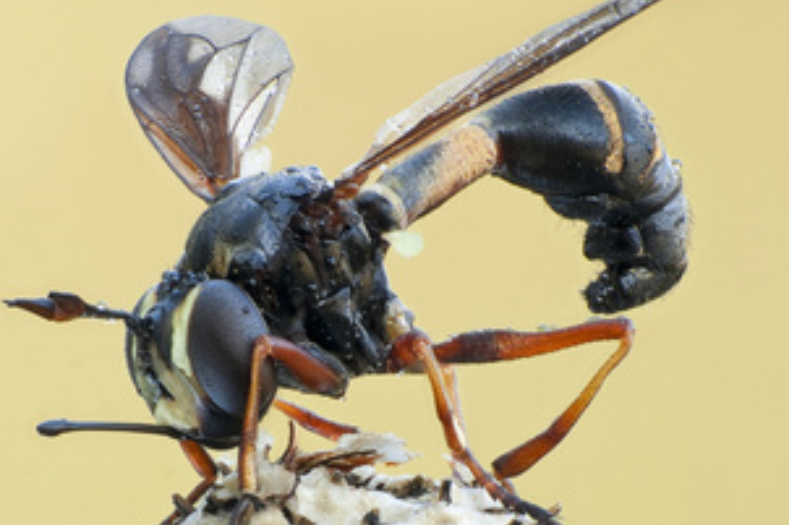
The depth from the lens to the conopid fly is 4.3 cm.
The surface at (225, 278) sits 4.2 cm from the camera.
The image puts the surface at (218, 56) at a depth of 4.9 cm.
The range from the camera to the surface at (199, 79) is 4.9 cm.
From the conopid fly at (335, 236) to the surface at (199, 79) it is 0.7 cm.
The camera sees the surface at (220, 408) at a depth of 4.1 cm.
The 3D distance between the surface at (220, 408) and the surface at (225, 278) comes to 0.3 cm.
